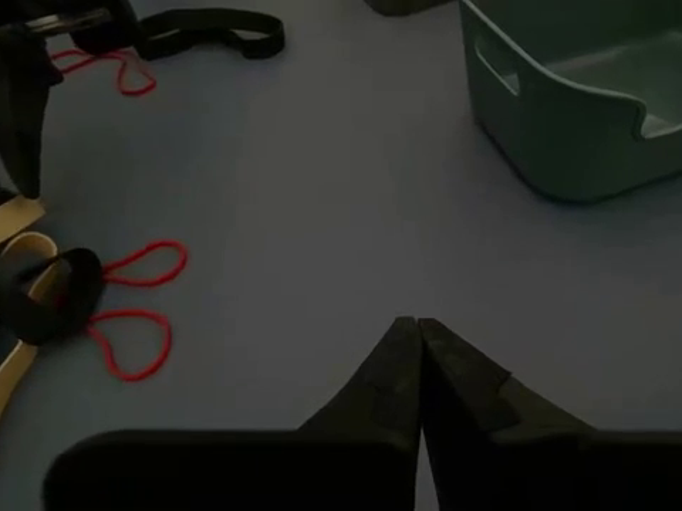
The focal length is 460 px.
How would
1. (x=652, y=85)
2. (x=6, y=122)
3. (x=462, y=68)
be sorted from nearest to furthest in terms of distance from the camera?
(x=6, y=122) < (x=652, y=85) < (x=462, y=68)

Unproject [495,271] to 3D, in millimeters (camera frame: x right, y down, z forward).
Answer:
(76, 8, 223)

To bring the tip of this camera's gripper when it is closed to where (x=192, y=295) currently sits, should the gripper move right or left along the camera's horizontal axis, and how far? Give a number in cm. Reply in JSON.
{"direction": "left", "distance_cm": 9.5}

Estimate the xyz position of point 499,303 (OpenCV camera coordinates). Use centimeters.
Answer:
(7.5, 2.2, 21.2)

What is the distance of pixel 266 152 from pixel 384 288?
0.14 meters

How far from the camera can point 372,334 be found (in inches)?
8.42

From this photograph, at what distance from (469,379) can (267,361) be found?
0.15 metres

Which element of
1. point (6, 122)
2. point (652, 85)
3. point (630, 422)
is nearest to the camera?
point (630, 422)

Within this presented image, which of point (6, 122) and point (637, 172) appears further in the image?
point (6, 122)

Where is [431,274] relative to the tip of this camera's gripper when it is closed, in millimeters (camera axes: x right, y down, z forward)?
(26, -10, 121)

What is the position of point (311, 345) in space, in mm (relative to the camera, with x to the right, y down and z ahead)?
(-13, 42, 216)

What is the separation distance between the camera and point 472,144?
0.28 m

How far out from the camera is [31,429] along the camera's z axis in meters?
0.21

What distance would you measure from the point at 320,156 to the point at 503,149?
0.368 feet

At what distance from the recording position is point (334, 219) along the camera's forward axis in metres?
0.26

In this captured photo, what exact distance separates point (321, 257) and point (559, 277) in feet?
0.39

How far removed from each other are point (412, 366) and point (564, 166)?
0.18m

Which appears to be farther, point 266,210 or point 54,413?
point 266,210

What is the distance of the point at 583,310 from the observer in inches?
7.98

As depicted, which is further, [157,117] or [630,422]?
[157,117]

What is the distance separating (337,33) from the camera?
0.39 m

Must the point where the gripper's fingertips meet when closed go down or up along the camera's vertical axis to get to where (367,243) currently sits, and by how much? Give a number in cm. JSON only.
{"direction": "up", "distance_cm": 2.6}

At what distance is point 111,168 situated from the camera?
0.32 meters

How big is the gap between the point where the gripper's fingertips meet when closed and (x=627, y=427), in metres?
0.12

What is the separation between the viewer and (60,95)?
39.2 centimetres

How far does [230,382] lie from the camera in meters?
0.21
